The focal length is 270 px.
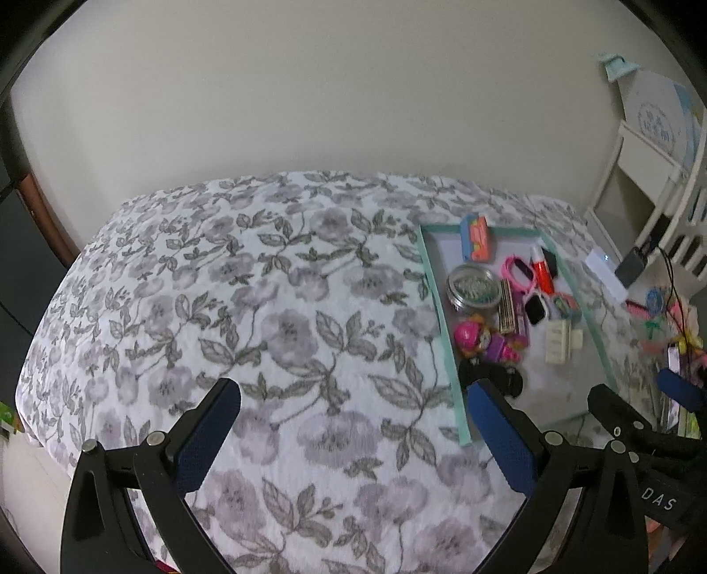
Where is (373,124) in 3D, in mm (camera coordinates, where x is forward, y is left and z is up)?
(454, -41, 356)

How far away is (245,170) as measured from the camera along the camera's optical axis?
553 millimetres

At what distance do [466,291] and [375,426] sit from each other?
18.2 cm

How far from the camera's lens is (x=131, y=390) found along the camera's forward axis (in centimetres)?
25.4

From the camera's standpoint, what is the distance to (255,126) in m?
0.471

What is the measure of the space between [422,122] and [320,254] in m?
0.346

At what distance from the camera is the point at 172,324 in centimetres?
31.4

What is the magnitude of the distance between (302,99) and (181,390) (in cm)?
54.6

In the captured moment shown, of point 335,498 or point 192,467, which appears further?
point 335,498

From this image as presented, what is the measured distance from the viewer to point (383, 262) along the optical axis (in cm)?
36.5

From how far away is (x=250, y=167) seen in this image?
0.545m

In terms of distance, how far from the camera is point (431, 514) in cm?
18.5

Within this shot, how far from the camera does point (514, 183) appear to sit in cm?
48.0

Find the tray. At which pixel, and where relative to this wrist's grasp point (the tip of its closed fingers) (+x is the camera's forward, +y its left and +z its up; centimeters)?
(547, 394), offset (10.9, -22.5, -7.0)

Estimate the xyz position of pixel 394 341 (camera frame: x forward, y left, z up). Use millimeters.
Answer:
(295, -46, -42)

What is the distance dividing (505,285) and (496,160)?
0.340m

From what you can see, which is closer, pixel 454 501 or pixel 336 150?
pixel 454 501

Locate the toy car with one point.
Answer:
(490, 375)

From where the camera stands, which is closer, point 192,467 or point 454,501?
point 192,467
